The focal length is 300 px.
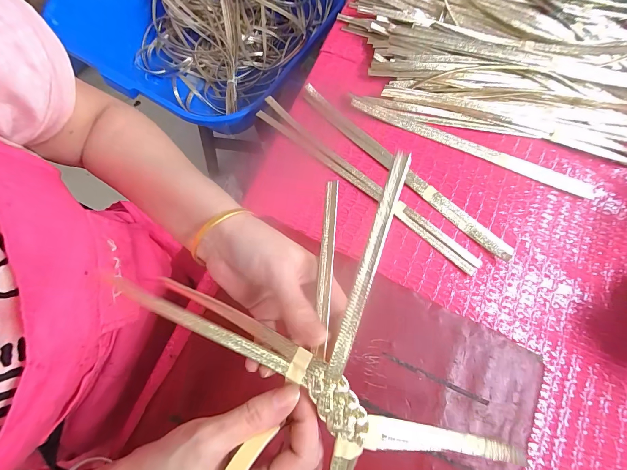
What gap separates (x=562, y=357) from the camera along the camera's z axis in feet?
0.97

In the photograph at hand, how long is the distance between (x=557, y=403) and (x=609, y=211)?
0.23 meters

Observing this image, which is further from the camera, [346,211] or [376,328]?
[346,211]

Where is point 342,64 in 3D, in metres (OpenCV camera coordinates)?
(0.039, -0.235, 0.408)

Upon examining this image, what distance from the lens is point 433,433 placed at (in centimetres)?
17.9

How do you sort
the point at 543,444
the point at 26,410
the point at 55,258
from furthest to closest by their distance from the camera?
the point at 543,444, the point at 55,258, the point at 26,410

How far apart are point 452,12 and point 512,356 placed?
16.72 inches

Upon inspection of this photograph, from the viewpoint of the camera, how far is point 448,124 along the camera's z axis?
379 millimetres

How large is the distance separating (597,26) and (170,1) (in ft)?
2.66

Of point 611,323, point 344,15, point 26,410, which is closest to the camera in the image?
point 26,410

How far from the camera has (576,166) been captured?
1.179 feet

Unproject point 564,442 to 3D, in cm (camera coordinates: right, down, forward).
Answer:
(23.0, 19.0, 27.2)

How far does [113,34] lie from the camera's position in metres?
0.77

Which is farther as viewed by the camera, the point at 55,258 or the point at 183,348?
the point at 183,348

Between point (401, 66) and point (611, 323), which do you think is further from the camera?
point (401, 66)

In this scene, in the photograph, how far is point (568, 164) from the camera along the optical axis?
0.36 meters

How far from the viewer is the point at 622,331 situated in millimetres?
305

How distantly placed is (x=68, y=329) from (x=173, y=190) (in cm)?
11.7

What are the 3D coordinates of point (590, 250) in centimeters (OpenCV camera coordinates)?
(31.2, 1.8, 33.3)

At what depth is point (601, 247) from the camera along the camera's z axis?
1.099 feet

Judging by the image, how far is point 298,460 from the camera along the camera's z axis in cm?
15.7

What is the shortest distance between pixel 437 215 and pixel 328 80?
0.23 metres

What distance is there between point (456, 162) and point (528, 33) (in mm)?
200
